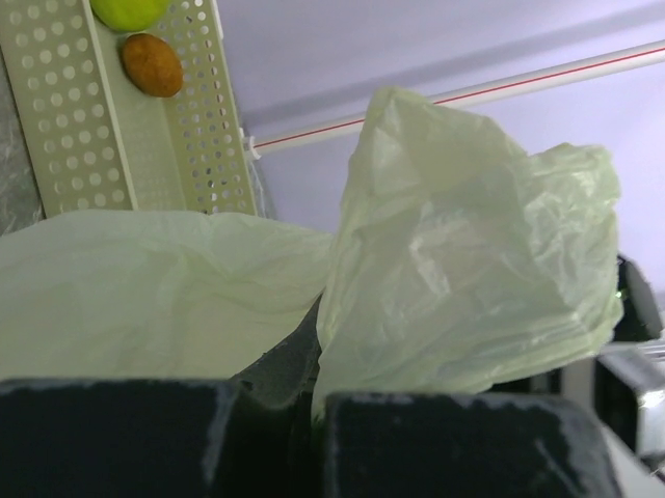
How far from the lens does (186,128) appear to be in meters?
0.515

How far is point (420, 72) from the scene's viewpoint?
70.9cm

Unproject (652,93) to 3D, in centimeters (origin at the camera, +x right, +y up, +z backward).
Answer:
(50.4, 24.5, -67.3)

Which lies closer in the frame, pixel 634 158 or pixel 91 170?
pixel 91 170

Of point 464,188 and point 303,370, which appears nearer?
point 464,188

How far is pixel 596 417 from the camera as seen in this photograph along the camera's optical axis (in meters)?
0.249

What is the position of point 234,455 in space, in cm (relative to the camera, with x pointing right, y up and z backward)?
(-0.8, -1.7, -3.7)

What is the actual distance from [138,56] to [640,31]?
2.239 feet

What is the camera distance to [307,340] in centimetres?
10.2

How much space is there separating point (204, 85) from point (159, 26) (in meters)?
0.081

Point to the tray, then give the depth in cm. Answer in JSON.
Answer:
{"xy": [76, 136], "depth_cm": 32.4}

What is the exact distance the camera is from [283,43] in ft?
2.362

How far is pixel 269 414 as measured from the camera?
0.140 feet

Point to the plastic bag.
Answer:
[460, 260]

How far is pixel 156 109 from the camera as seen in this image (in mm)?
503

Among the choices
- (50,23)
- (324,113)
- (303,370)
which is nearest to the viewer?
(303,370)

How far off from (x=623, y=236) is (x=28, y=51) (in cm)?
90.1

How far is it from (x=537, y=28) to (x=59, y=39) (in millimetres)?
626

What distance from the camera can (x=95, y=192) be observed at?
327 mm
